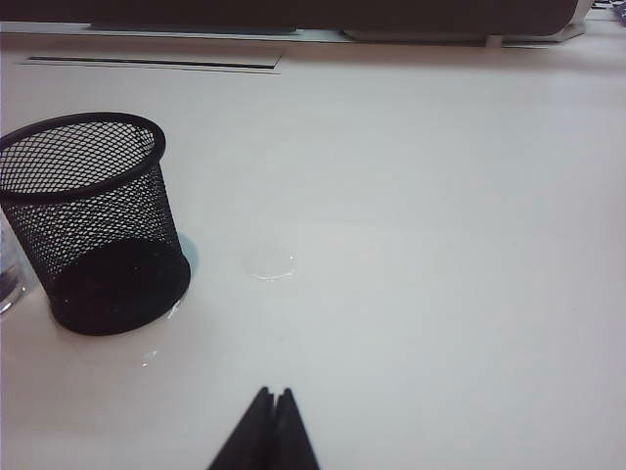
**I'm trying to tell which is farther from the camera, point (551, 222) or point (599, 403).**
point (551, 222)

**Distance of point (106, 203) from camera < 50 centimetres? Reply YES or NO.**
YES

**Tell me how far it is between point (96, 337) and point (106, 203).**
around 8.6 centimetres

**How far back from the lens is point (536, 398)?**
around 22.6 centimetres

**how far apart point (536, 398) and point (551, 222)**
around 16.3 centimetres

**So how far away from us is point (96, 337) in this picture?**
around 25.6 centimetres

